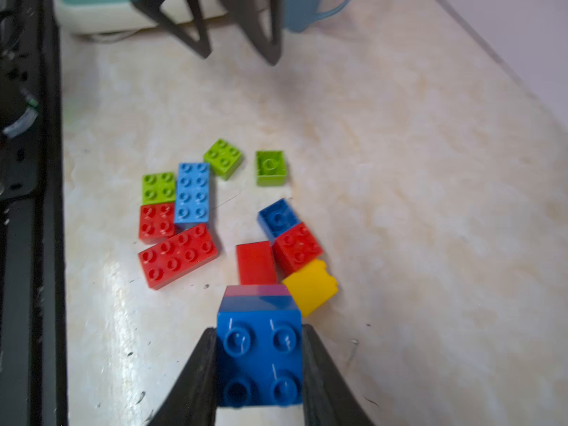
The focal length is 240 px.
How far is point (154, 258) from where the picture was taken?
That's 20.0 cm.
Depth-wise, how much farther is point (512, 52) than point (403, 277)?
Just about 21.1 cm.
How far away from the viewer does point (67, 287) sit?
Its depth is about 19.4 cm.
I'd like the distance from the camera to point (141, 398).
About 18.1 cm.
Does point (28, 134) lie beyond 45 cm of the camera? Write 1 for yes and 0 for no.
0
